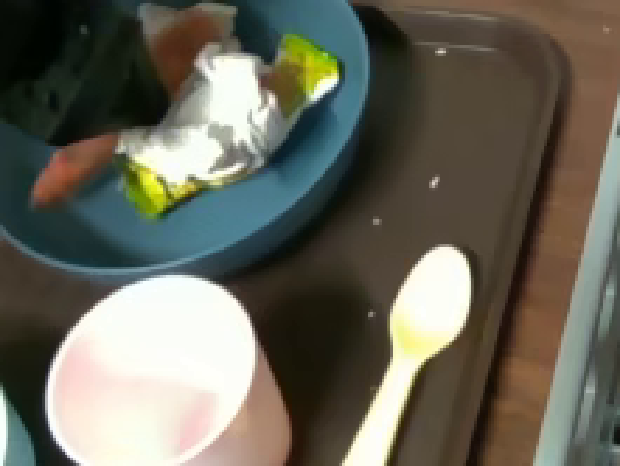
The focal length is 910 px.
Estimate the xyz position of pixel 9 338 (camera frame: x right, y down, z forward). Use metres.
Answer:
(-0.143, 0.051, 0.466)

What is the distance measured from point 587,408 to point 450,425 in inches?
3.59

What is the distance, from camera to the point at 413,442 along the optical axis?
0.375 meters

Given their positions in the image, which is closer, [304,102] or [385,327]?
[385,327]

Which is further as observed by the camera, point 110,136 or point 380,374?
point 110,136

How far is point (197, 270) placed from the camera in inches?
16.55

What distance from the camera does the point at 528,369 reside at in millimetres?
380

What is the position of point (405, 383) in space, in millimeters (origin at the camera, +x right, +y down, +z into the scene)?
(41, 63, 384)

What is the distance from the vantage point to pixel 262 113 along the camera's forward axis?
0.442 meters

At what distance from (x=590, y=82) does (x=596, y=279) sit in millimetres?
194

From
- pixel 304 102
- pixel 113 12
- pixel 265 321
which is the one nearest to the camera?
pixel 113 12

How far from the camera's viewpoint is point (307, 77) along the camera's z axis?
46.3cm

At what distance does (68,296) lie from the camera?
47.1 centimetres

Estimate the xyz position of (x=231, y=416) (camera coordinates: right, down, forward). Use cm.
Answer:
(-2.5, 6.2, 31.4)

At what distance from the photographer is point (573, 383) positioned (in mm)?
273

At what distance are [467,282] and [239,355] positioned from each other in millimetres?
117

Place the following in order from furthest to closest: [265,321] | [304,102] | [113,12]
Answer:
[304,102] > [265,321] > [113,12]

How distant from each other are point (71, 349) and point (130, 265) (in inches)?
4.69

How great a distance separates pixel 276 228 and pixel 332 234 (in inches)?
1.65

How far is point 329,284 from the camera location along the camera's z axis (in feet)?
1.418

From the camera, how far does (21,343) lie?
46.2 centimetres

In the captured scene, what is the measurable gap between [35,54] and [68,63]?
1.3 cm

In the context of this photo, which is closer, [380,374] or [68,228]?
[380,374]
